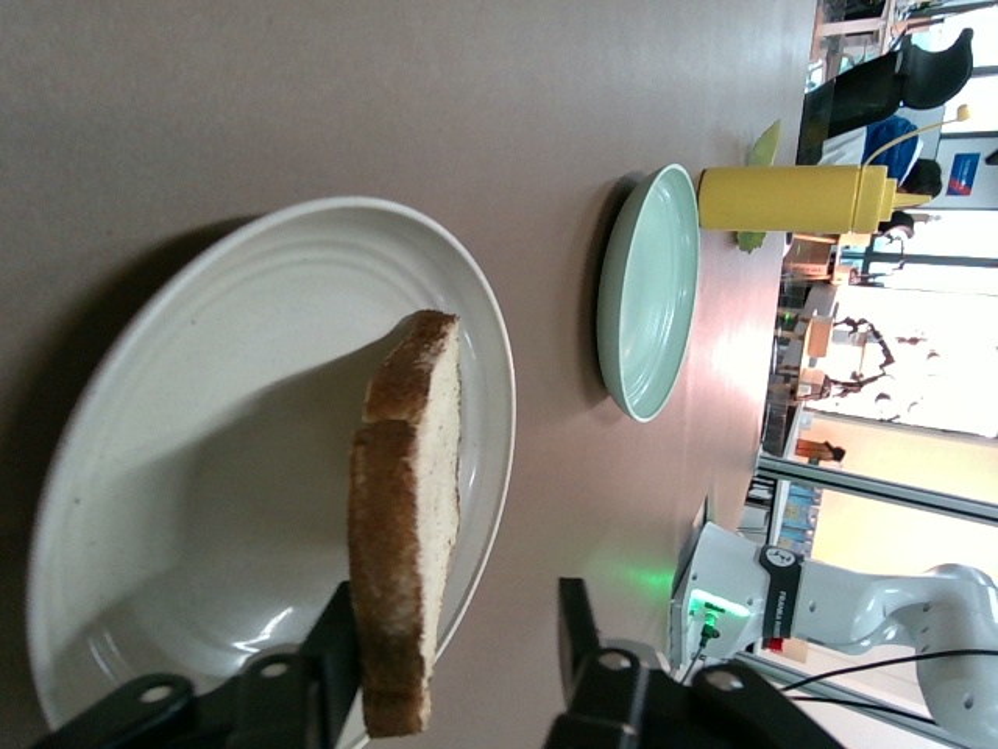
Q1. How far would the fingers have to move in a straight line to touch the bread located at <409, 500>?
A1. 2.2 in

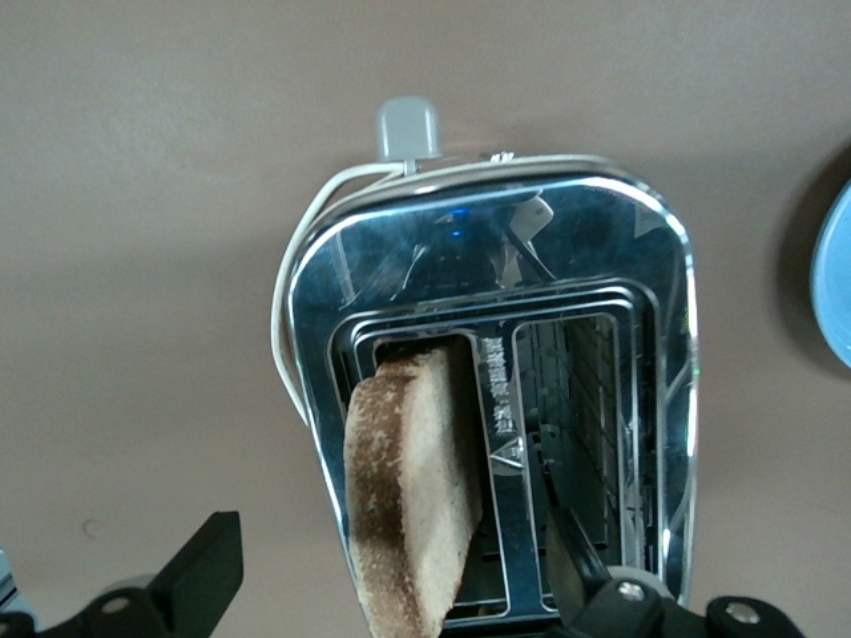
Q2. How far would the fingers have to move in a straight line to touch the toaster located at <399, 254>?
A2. 3.5 in

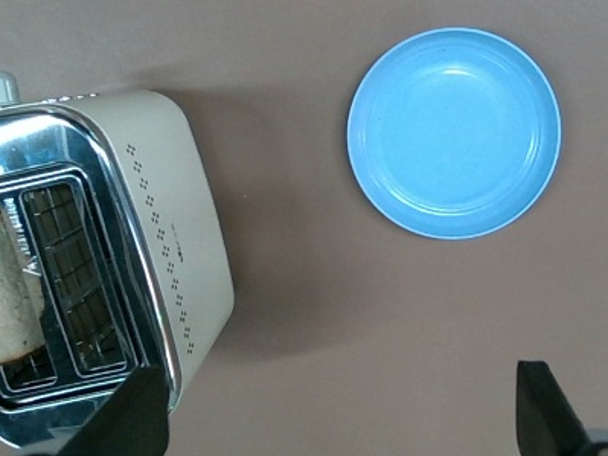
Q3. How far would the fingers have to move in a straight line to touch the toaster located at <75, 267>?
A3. 13.3 in

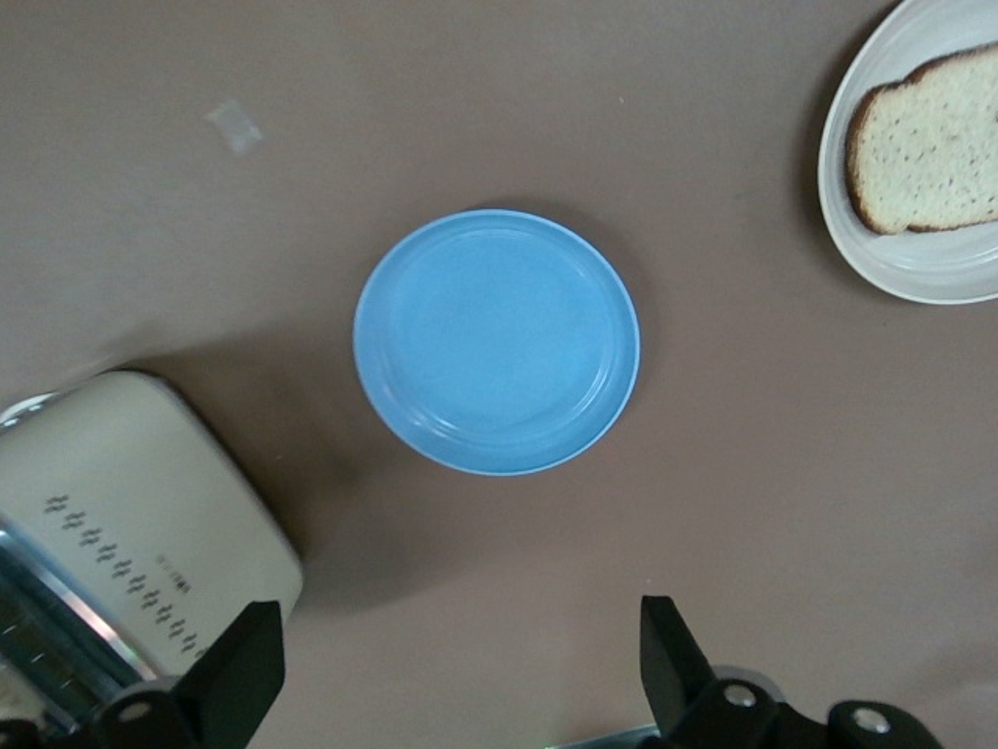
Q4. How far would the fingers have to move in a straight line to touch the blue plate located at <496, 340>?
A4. 11.3 in

